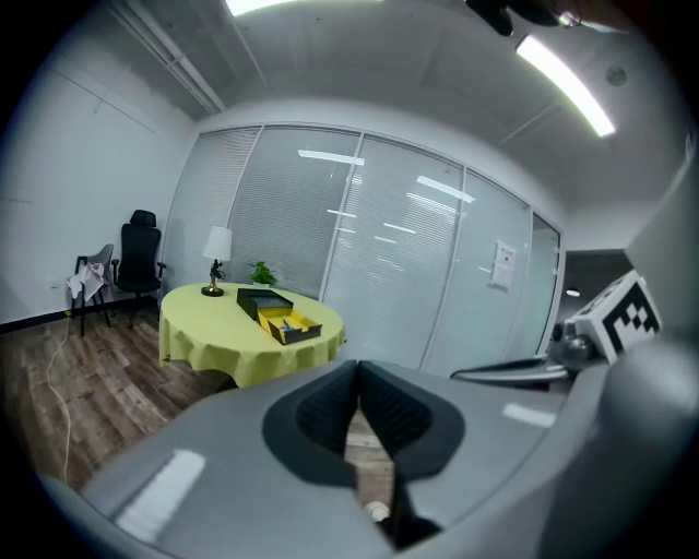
what is distance of pixel (401,173) to the camera
Roughly 1.35 m.
Please tell me the depth of pixel (239,332) as seen from the camera.
I'd say 0.51 m.
In this picture, how far from the camera is the box at (280,314)?
It's roughly 0.76 m from the lens.
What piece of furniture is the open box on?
Table
Looking at this photo, what's the depth of pixel (356,285)?
Maybe 1.41 m.
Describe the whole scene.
A gripper is in the foreground of an office-like room with a wood-look floor and glass partitions with blinds. A round table with a yellow-green cloth holds a white-shaded lamp, a green plant and an open black and yellow box. Two chairs stand by the wall on the left, and bright lights hang from the ceiling.
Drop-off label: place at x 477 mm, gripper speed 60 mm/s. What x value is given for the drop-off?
477 mm
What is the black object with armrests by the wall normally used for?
Sitting on
